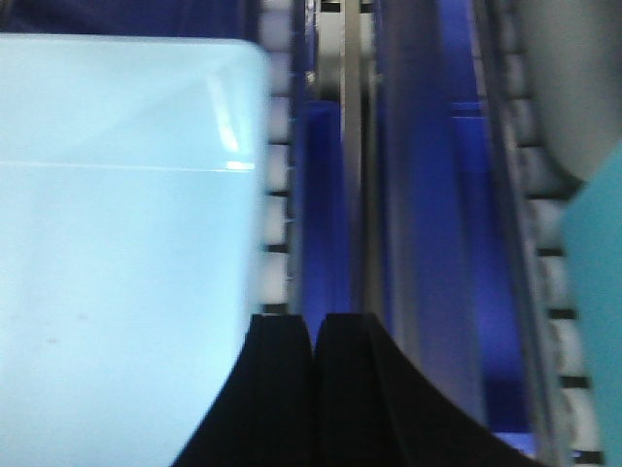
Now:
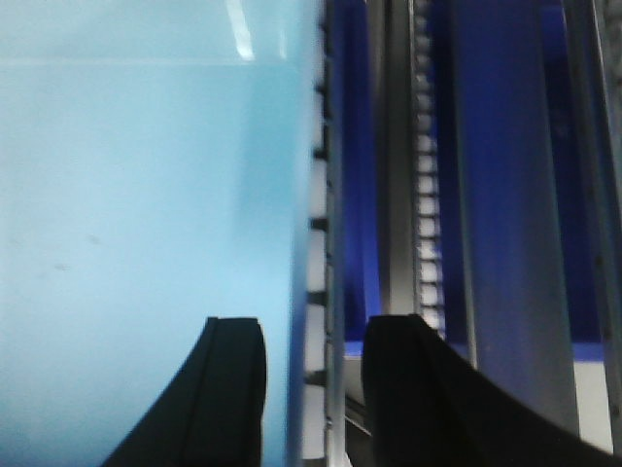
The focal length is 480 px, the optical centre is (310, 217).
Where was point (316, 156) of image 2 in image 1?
[271, 249]
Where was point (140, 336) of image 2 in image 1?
[107, 399]
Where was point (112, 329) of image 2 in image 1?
[83, 393]
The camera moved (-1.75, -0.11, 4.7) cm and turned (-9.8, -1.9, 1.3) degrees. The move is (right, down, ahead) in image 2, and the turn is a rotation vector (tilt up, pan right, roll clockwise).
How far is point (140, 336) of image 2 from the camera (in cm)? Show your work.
In image 1: (107, 399)
Lens distortion: small
Corrected for the turn = (107, 399) rotated by (9.8, 1.9, -1.3) degrees = (138, 312)
Disparity in y = 312 - 336 = -24 px
Pixels from centre = 312 - 217 = 95 px
Depth = (focal length * move down - pixels from centre * move ahead) / disparity = (480 * (-0.11) - 95 * 4.7) / (-24) = (-52.8 - 446.5) / (-24) = -499.3 / (-24) = 20.8 cm
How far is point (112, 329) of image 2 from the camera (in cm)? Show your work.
In image 1: (83, 393)
Lens distortion: small
Corrected for the turn = (83, 393) rotated by (9.8, 1.9, -1.3) degrees = (115, 307)
Disparity in y = 307 - 329 = -22 px
Pixels from centre = 307 - 217 = 90 px
Depth = (focal length * move down - pixels from centre * move ahead) / disparity = (480 * (-0.11) - 90 * 4.7) / (-22) = (-52.8 - 423) / (-22) = -475.8 / (-22) = 21.6 cm
